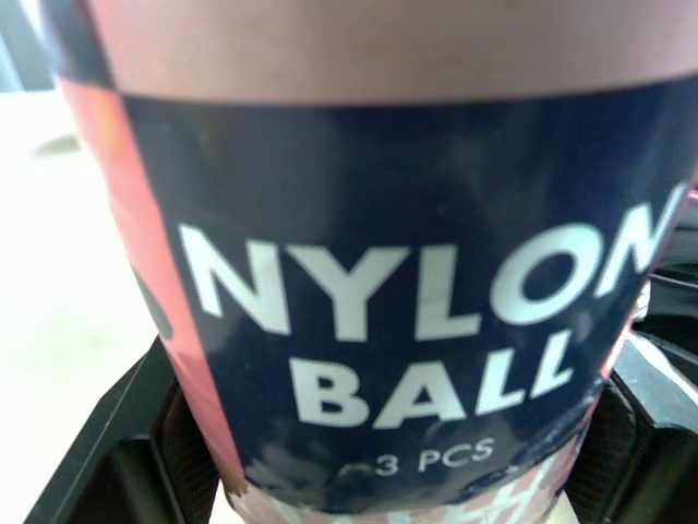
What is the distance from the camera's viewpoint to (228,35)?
3.2 cm

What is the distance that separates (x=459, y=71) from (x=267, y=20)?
1.5 cm

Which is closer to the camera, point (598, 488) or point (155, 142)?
point (155, 142)

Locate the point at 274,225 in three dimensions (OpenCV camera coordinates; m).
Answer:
(-0.007, -0.003, 0.040)

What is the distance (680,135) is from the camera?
0.128ft

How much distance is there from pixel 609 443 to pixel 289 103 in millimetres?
63

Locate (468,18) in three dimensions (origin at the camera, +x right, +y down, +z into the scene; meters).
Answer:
(0.008, -0.017, 0.030)

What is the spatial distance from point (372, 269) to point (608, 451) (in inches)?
1.93

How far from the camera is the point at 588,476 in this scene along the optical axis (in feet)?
0.21

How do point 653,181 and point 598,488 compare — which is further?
point 598,488

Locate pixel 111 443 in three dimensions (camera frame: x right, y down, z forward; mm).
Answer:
(-31, 24, 56)

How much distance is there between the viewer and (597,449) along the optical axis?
63mm

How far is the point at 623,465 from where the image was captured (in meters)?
0.06

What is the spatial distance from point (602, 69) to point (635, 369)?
0.05m

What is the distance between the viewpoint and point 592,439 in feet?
0.21

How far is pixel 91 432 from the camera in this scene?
57 mm

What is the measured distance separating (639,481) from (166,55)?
0.251 feet

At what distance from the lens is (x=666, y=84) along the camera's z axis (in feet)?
0.12

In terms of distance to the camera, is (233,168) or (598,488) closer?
(233,168)

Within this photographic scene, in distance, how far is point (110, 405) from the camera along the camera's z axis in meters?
0.06
